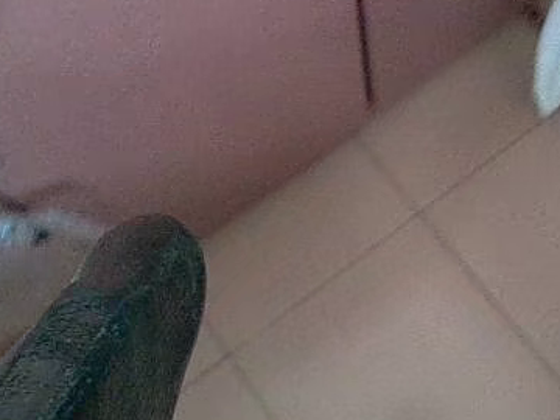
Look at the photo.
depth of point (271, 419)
about 76.7 centimetres
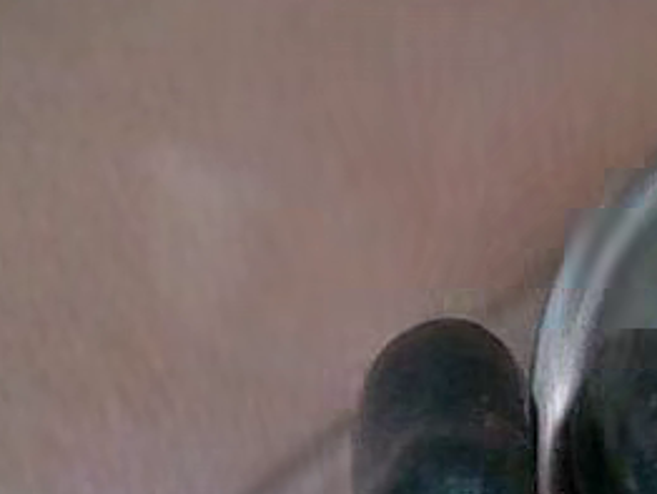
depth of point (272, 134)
about 18.6 centimetres
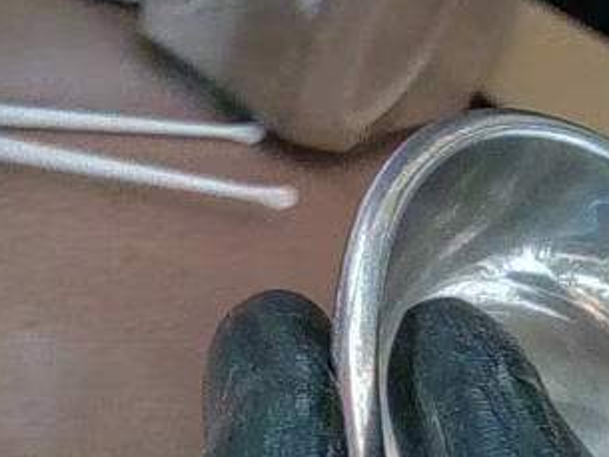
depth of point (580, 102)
about 33.2 centimetres
